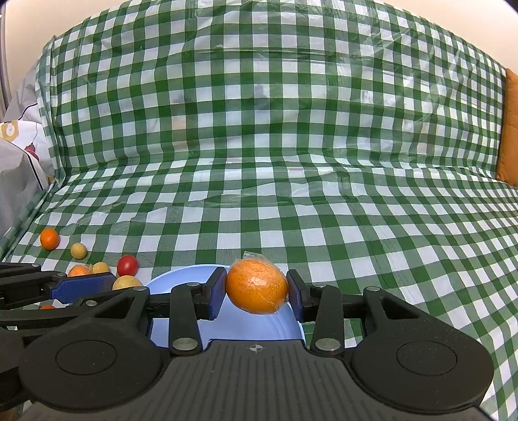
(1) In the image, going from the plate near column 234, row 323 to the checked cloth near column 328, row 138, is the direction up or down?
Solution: up
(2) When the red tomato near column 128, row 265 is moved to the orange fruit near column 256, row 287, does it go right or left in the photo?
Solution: right
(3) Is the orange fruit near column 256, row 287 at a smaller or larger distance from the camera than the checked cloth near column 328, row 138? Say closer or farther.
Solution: closer
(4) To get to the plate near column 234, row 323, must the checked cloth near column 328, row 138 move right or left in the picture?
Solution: left
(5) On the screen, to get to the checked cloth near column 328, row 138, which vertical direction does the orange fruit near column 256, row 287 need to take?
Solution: up
